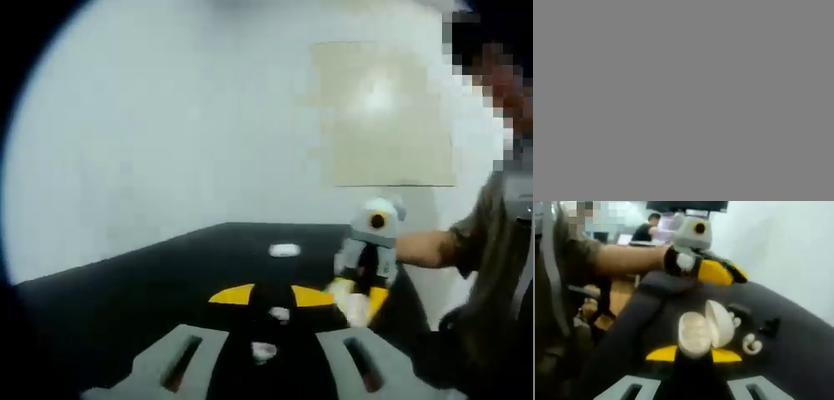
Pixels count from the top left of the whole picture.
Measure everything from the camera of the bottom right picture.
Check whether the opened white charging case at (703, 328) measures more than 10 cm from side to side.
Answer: No.
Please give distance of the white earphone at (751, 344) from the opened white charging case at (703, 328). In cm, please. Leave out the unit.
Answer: 8.1
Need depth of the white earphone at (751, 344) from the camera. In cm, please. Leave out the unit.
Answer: 14.5
